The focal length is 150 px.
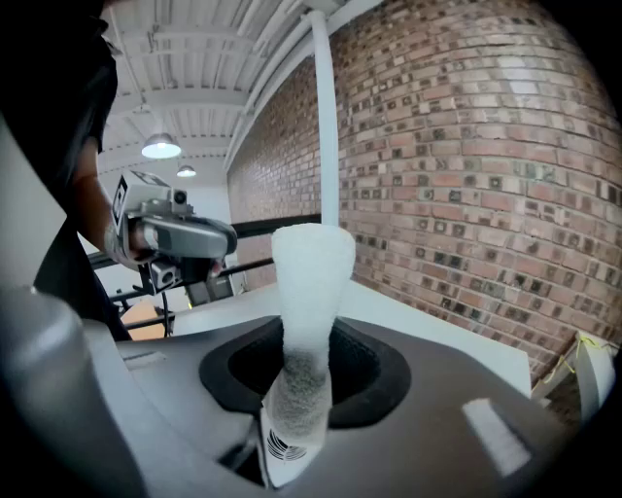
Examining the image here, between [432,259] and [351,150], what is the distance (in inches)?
26.22

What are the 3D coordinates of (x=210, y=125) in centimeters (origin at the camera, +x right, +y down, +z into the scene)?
(-189.3, -224.3, 194.1)

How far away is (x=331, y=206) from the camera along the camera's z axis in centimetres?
70.6

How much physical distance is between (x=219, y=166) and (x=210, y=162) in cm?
26.5

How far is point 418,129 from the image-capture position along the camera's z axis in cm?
41.8

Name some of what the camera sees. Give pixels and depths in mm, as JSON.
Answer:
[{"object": "cloth", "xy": [309, 291], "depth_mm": 89}]

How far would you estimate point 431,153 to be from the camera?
0.410 meters

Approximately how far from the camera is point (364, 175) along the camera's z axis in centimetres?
67.2

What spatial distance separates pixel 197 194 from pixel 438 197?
15.318 feet

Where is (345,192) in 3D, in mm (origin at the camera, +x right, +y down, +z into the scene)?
(190, -305, 789)

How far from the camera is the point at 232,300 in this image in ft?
1.440

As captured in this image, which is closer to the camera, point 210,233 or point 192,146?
point 210,233

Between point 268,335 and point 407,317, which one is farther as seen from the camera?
point 407,317

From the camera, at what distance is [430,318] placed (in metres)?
0.309

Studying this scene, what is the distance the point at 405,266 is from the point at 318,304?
657 millimetres

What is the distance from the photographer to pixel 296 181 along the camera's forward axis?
1.134 metres

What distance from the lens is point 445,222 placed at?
432 mm

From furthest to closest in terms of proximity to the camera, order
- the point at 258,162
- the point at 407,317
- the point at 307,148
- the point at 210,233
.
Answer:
the point at 258,162, the point at 307,148, the point at 407,317, the point at 210,233
